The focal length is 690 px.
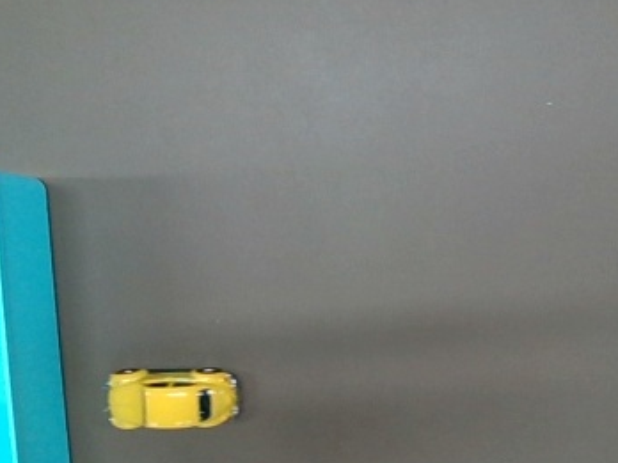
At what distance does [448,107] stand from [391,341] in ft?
0.649

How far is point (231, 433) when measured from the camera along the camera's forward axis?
1.936 ft

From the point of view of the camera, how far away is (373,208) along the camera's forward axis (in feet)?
1.843

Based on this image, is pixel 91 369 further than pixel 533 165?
Yes

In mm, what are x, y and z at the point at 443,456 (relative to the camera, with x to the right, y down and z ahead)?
(114, 191, 576)

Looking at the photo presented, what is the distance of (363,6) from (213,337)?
0.298 metres

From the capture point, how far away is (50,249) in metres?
0.580

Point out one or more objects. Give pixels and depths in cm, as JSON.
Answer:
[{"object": "cyan tray", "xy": [34, 334], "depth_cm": 53.3}]

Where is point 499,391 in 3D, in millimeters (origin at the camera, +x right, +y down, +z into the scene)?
(160, 134, 566)

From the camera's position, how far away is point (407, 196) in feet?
1.833

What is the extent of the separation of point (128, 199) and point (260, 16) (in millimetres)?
184

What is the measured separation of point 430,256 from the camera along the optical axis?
56.1 cm

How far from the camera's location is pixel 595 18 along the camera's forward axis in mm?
533

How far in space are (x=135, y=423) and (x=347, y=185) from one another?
26.1 cm

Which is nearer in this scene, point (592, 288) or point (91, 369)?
point (592, 288)

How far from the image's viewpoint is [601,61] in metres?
0.536

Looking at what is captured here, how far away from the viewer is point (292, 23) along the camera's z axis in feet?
1.817
